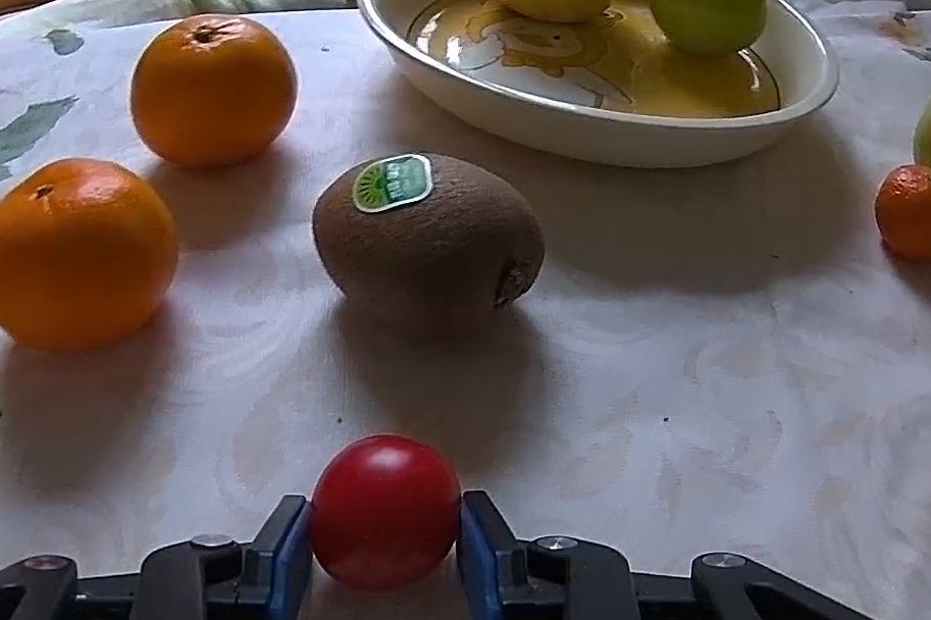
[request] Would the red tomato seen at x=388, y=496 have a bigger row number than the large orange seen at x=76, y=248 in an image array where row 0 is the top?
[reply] yes
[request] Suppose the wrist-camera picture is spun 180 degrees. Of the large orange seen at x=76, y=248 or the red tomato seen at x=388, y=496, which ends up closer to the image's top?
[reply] the red tomato
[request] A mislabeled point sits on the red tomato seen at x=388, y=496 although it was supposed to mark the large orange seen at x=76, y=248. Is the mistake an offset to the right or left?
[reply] right
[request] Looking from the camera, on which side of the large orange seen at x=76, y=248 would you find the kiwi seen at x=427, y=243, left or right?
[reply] right
